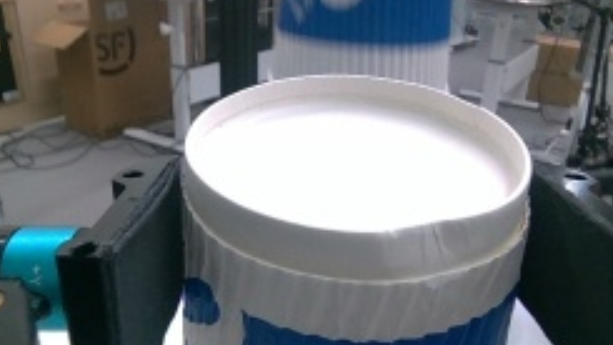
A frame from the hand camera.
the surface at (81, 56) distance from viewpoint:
2.43 meters
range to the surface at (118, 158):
2.36 meters
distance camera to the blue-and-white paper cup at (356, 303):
0.07 meters
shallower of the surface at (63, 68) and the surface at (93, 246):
The surface at (93, 246)
